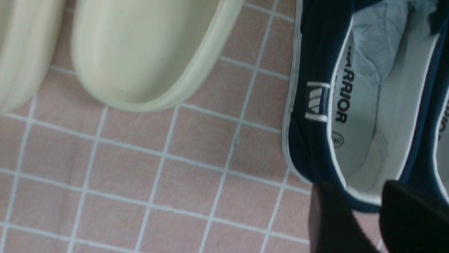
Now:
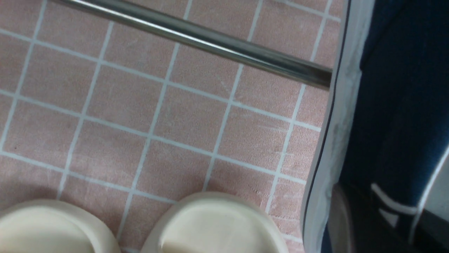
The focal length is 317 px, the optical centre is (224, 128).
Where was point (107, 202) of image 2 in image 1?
out of view
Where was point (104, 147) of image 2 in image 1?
out of view
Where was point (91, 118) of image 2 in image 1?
out of view
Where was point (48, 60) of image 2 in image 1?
out of view
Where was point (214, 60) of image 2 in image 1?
out of view
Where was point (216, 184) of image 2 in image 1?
out of view
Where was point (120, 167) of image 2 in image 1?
out of view
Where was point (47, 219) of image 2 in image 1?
out of view
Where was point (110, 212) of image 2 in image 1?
out of view
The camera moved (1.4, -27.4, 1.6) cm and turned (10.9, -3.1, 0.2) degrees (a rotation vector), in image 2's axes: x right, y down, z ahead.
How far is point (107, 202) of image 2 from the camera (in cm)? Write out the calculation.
Same point in image 1: out of view, so can't triangulate
Depth by eye: about 22.6 cm
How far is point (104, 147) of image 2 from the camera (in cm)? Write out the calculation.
Same point in image 1: out of view, so can't triangulate
Depth by eye: about 22.7 cm
